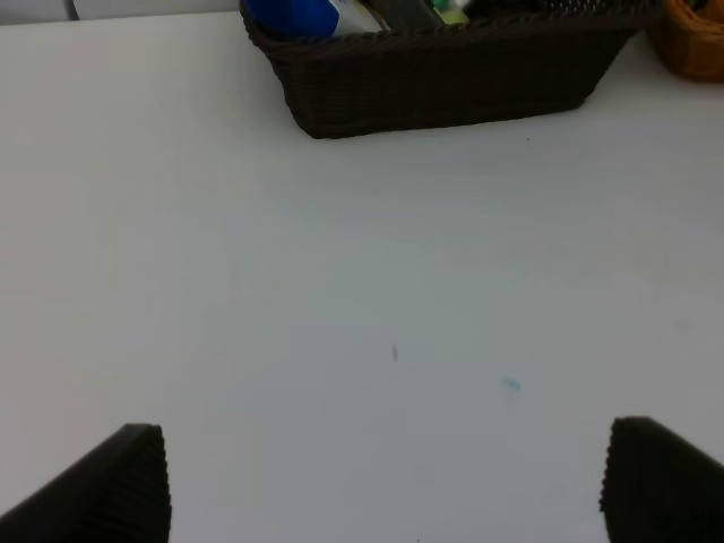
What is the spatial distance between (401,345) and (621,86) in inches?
12.81

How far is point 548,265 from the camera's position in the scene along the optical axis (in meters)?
0.47

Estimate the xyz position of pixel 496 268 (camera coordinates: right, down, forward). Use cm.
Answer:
(8.8, -0.5, 47.1)

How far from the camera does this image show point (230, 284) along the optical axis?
45.6 centimetres

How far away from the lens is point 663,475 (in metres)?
0.10

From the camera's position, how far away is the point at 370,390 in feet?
1.35

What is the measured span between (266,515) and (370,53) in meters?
0.30

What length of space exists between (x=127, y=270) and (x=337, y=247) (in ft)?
0.46

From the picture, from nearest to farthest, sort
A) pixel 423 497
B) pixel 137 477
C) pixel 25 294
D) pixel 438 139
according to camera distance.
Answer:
pixel 137 477 < pixel 423 497 < pixel 25 294 < pixel 438 139

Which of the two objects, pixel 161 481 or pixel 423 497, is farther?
pixel 423 497

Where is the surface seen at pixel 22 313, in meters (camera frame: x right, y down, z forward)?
(-0.219, 0.024, 0.437)

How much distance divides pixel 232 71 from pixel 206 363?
0.924 feet

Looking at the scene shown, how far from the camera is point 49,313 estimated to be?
438 millimetres

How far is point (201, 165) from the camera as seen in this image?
0.52 meters

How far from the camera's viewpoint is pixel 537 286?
463mm

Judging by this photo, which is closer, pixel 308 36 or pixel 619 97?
pixel 308 36

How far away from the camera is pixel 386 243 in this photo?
48.1 cm

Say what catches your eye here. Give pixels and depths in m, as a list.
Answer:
- dark basket (453, 79): 0.504 m
- tan basket (696, 34): 0.554 m
